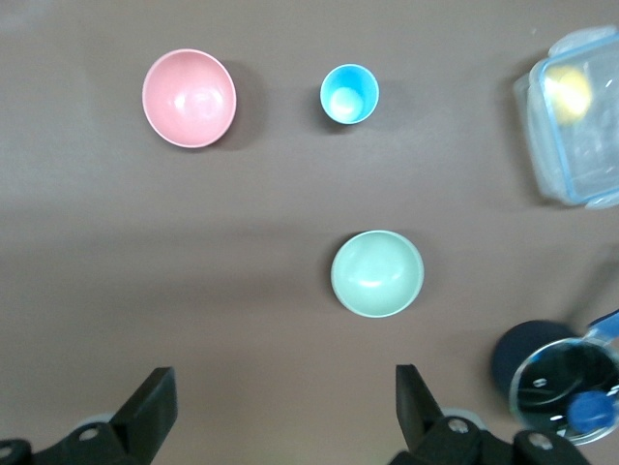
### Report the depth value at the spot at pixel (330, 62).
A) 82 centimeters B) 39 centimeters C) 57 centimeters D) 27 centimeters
C

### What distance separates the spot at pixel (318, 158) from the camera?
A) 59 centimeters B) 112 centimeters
A

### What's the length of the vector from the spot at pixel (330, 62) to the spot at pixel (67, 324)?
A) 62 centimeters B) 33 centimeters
A

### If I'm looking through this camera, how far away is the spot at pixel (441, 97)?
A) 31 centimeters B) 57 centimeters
B

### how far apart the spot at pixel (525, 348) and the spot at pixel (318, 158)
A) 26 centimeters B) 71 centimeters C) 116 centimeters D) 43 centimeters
D

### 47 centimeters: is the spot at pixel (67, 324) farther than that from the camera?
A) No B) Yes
B

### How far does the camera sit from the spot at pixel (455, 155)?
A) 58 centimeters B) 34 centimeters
A

